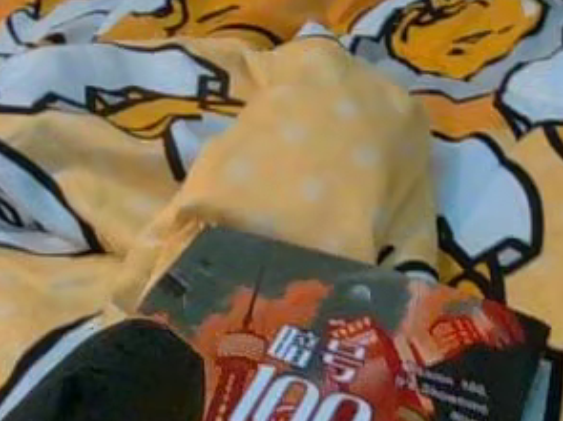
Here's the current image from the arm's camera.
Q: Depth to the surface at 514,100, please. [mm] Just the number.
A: 414
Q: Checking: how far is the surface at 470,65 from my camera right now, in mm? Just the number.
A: 468
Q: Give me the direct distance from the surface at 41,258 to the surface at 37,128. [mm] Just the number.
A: 61
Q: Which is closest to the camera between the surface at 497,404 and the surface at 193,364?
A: surface at 193,364
